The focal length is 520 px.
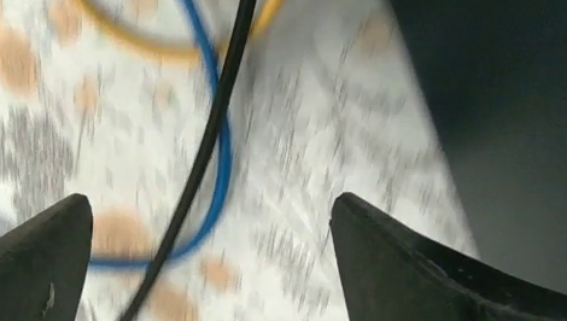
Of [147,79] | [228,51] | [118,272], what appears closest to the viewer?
[228,51]

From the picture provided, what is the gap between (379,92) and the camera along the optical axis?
200 millimetres

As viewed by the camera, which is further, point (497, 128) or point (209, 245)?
point (209, 245)

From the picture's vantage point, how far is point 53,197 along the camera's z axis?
26.3 centimetres

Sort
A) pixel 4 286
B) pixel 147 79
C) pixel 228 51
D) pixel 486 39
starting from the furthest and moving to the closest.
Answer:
pixel 147 79
pixel 228 51
pixel 486 39
pixel 4 286

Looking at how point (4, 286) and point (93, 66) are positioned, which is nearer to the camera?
point (4, 286)

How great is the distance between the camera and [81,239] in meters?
0.134

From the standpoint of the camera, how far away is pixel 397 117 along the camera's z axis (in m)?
0.202

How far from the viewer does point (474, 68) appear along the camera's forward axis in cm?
16.7

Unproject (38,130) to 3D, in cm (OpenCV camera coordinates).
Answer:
(-12.4, -1.5, 25.0)

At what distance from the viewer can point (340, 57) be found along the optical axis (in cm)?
19.8

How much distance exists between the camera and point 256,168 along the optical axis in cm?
22.6

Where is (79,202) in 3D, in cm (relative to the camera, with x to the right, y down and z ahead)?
(-5.4, 1.1, 13.3)

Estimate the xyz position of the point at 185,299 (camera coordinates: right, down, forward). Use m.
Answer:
(-0.051, 0.071, 0.264)

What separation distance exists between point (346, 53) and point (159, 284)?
151 millimetres

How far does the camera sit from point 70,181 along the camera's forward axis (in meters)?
0.256

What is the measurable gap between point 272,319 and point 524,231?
0.120 meters

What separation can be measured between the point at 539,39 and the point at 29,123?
222mm

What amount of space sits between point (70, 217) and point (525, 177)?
14.3 cm

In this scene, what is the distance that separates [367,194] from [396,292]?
0.115 metres

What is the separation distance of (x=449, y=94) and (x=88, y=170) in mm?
170

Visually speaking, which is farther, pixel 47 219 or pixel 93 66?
pixel 93 66

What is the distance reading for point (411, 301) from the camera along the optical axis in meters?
0.095
